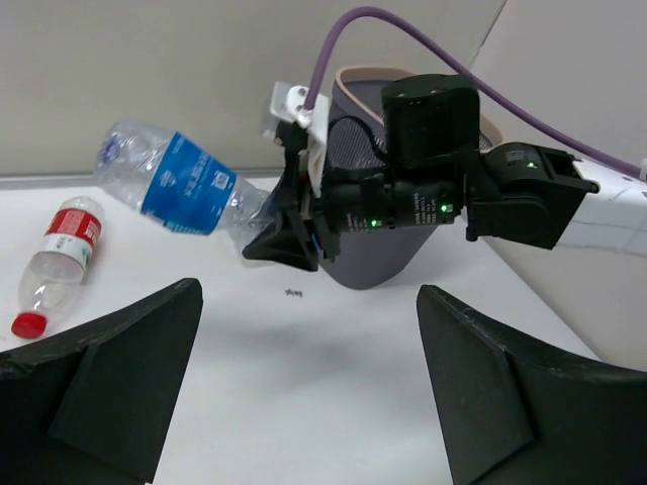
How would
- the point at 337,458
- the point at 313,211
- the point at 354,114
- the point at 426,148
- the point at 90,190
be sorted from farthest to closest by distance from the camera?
1. the point at 90,190
2. the point at 354,114
3. the point at 337,458
4. the point at 313,211
5. the point at 426,148

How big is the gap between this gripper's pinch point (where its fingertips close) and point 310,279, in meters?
0.548

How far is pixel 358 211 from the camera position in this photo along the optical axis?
1.088ft

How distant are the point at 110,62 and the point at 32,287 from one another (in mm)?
367

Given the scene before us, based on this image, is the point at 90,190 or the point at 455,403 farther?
the point at 90,190

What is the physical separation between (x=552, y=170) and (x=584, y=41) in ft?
2.198

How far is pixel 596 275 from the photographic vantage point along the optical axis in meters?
0.792

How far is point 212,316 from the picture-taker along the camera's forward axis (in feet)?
1.902

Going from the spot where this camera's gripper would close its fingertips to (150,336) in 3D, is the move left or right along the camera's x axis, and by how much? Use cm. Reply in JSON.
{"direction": "left", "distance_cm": 4.1}

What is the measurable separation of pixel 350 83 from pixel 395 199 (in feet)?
1.263

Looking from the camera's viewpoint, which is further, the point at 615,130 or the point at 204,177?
the point at 615,130

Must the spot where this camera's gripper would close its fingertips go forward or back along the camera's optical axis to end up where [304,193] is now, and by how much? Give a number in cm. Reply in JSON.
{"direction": "forward", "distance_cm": 17.4}

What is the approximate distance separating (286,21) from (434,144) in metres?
0.538

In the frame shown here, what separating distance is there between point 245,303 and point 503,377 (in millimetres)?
561

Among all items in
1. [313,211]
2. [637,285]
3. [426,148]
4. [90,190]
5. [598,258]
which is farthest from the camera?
[598,258]

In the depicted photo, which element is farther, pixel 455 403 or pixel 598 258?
pixel 598 258

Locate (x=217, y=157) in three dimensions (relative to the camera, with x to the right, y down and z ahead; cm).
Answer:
(-22.3, -18.8, 83.7)

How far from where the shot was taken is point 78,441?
77 millimetres

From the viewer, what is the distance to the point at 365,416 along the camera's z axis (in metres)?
0.543

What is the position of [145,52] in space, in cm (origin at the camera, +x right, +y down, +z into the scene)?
(-28.4, -30.9, 62.5)

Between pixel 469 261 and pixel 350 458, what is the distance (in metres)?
0.546

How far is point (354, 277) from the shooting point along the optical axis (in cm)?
69.1

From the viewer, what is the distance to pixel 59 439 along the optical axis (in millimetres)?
72

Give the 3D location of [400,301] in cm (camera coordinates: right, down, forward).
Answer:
(14.1, 10.1, 72.7)

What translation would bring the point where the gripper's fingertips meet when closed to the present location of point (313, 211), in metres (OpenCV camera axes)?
(-0.002, -0.045, 0.174)

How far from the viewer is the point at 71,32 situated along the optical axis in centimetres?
56.3

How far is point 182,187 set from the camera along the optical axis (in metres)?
0.331
